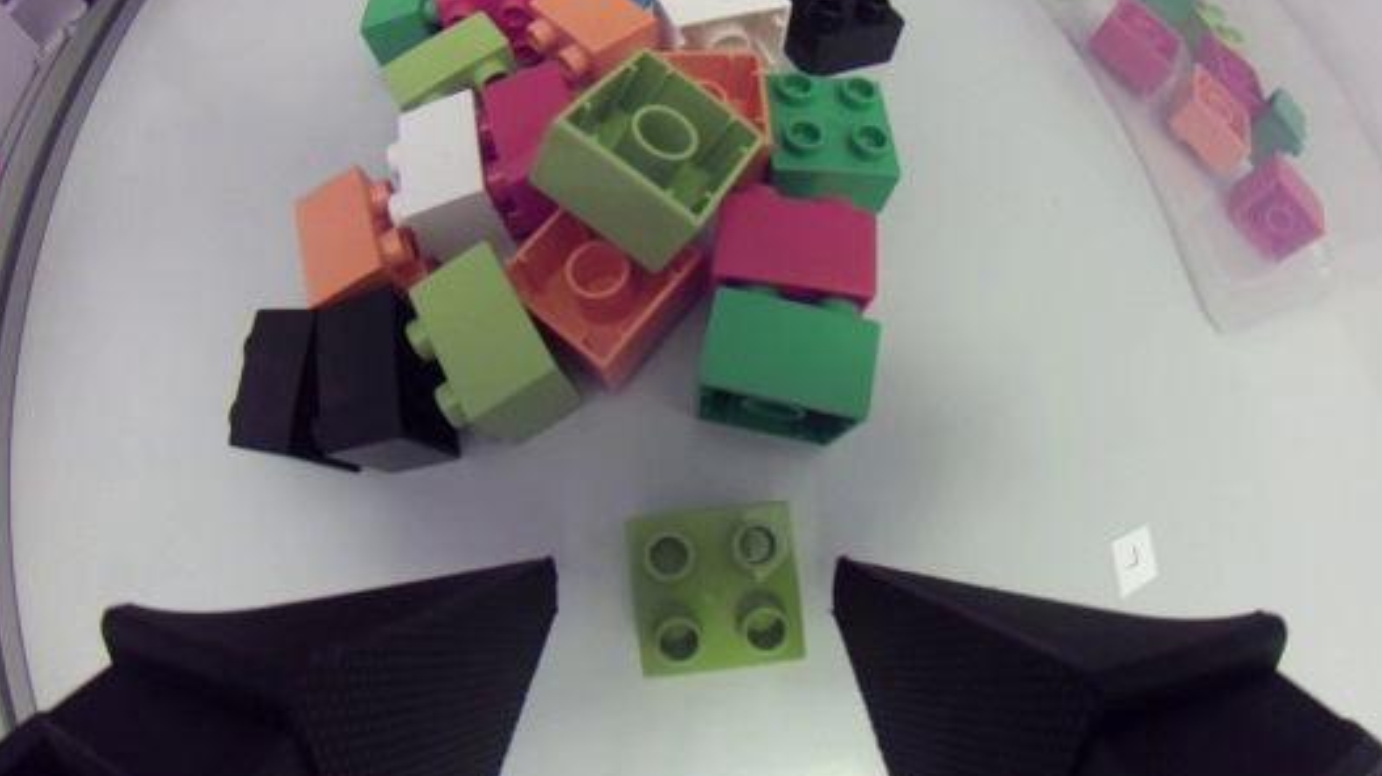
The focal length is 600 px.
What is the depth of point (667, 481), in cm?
13.2
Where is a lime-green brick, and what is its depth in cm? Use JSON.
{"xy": [507, 394], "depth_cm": 10.3}
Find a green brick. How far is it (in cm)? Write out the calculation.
Location: (711, 557)
Edge pixels: (632, 598), (796, 579)
Size in the image = √((796 - 632)² + (598 - 579)²) = 165 px
Real size ≈ 3.1 cm
Distance from the camera = focal length · real size / size in the image = 600 · 3.1 / 165 = 11.3 cm
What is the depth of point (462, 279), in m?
0.11
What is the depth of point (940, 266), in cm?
14.4
